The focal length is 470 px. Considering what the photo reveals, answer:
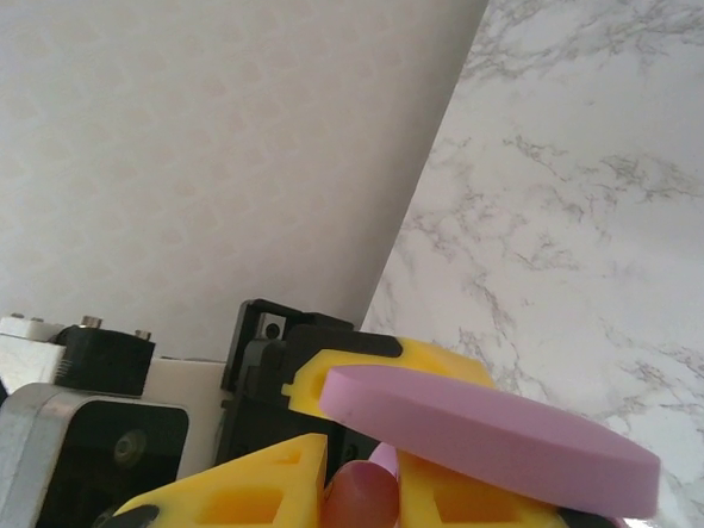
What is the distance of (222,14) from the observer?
572mm

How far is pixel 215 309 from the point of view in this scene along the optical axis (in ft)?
2.251

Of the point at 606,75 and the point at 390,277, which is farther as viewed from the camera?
the point at 390,277

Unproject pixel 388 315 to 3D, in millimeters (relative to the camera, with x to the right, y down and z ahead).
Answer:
(54, 75, 677)

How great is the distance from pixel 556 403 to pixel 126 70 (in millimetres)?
585

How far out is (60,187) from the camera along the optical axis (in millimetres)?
553

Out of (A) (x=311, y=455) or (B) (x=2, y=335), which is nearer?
(A) (x=311, y=455)

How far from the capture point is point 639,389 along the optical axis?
0.362 metres

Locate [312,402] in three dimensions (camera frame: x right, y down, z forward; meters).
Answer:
(-0.011, 0.040, 0.135)

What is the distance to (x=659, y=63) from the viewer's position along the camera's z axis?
408 mm

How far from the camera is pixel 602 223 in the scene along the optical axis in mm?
421

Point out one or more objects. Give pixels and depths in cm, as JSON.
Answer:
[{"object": "purple earbud", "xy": [357, 507], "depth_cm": 8.3}, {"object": "lid", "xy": [490, 434], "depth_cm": 6.5}]

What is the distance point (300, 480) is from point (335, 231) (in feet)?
2.185

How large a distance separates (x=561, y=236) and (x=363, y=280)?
0.382 metres

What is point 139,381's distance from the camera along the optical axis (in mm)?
133

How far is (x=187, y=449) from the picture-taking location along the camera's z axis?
0.495ft

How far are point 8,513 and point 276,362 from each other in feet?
0.239

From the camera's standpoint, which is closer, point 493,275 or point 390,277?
point 493,275
